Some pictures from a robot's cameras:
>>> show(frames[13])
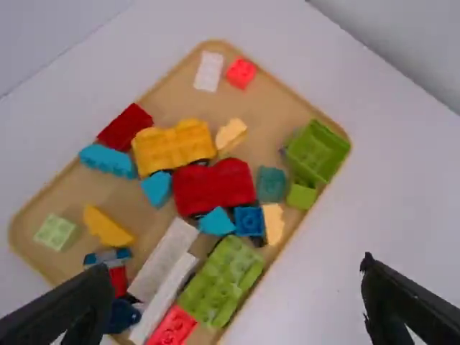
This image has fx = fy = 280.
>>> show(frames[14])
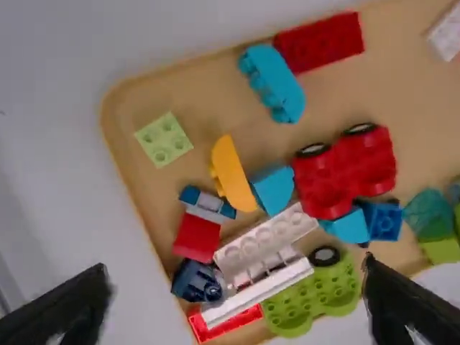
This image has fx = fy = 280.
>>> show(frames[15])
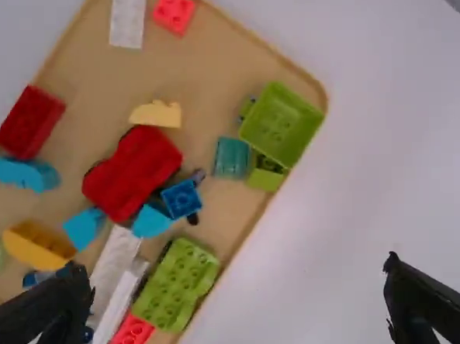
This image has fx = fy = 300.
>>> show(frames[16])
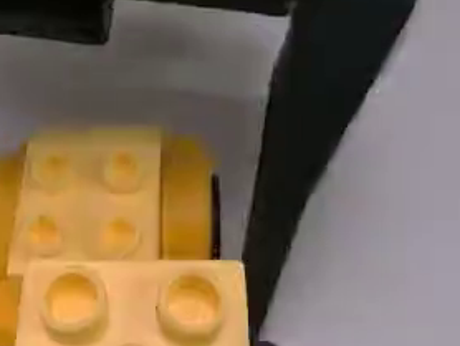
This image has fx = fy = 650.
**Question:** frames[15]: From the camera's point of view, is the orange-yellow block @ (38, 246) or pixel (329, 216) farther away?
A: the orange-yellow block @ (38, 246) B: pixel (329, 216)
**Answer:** B

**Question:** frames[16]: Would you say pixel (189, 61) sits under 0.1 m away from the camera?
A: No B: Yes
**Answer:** A

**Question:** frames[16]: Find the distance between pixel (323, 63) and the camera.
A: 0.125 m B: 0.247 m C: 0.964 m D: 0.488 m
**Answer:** A

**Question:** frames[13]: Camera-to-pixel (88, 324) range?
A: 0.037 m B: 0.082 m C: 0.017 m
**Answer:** B

